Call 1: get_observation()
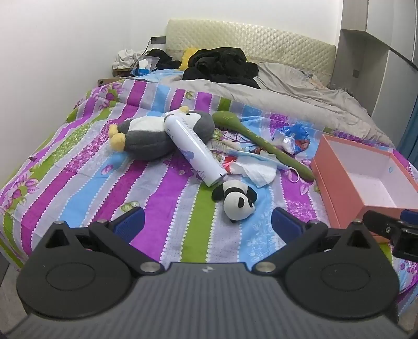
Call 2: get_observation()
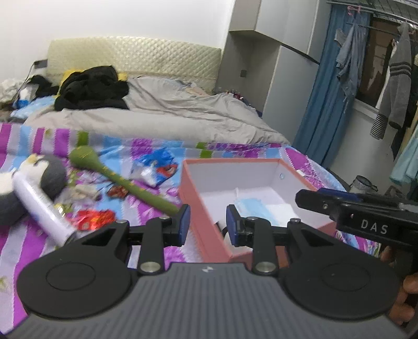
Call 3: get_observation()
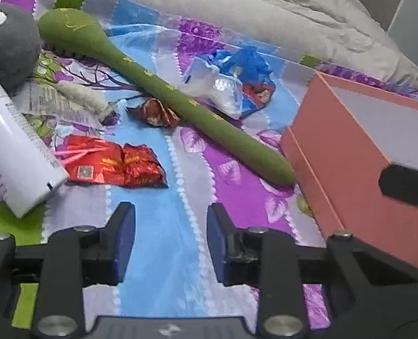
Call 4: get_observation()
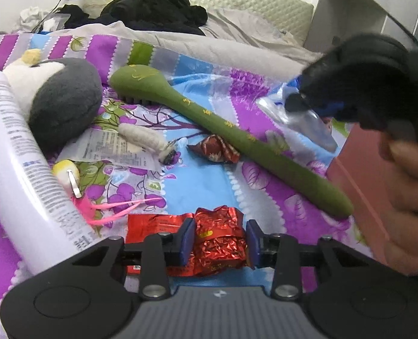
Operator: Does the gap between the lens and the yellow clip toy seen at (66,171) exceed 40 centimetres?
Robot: No.
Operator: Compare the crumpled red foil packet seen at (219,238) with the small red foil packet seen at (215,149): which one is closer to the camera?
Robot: The crumpled red foil packet.
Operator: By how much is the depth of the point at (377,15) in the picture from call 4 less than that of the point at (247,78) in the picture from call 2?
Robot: 112.2 centimetres.
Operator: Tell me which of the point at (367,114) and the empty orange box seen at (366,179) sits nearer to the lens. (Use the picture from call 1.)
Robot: The empty orange box seen at (366,179).
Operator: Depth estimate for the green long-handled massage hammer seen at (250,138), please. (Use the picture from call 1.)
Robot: Approx. 69.0 centimetres.
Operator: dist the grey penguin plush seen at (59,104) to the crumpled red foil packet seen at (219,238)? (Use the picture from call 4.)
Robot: Approx. 21.1 centimetres.
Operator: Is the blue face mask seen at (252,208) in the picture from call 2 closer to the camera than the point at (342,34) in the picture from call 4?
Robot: Yes.
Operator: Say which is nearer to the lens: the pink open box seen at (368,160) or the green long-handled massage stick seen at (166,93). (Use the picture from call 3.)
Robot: The pink open box.
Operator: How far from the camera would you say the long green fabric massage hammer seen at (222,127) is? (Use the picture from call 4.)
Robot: Approx. 31.2 centimetres.
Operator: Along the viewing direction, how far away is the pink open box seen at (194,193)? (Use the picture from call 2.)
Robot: Approx. 43.7 centimetres.
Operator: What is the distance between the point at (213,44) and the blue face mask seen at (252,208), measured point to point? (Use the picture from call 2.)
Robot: Approx. 208.5 centimetres.
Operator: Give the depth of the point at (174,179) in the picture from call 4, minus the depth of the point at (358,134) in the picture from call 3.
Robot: -14.5 centimetres.
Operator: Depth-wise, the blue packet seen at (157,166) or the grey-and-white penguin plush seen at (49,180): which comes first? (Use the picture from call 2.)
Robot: The grey-and-white penguin plush.
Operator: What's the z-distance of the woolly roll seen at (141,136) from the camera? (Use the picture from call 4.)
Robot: Approx. 26.4 centimetres.
